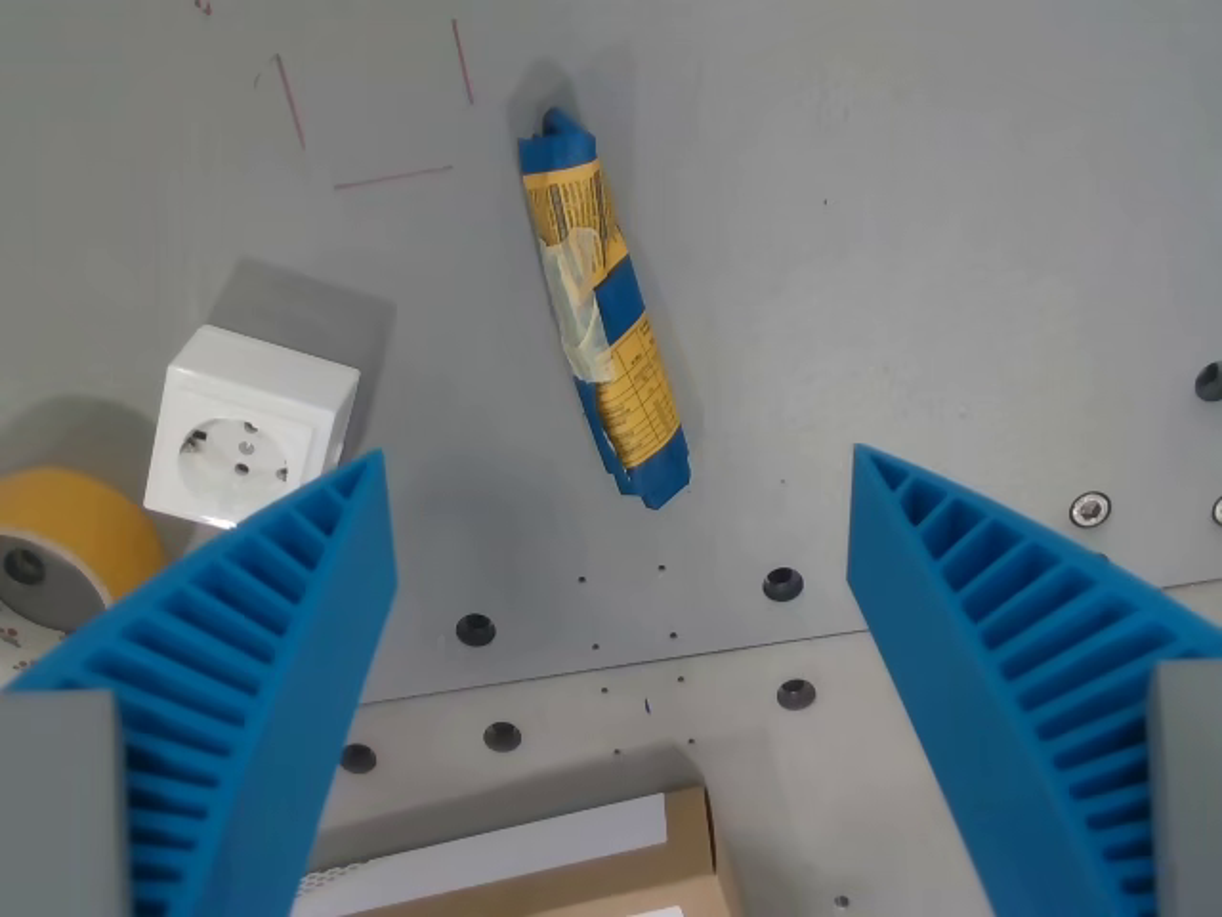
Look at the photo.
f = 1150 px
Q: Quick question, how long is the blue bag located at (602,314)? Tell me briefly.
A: About 15.5 centimetres.
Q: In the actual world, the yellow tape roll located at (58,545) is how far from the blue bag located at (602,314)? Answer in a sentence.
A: I get 22.7 centimetres.
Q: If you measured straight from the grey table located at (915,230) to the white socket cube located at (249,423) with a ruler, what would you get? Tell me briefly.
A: ~26.9 centimetres
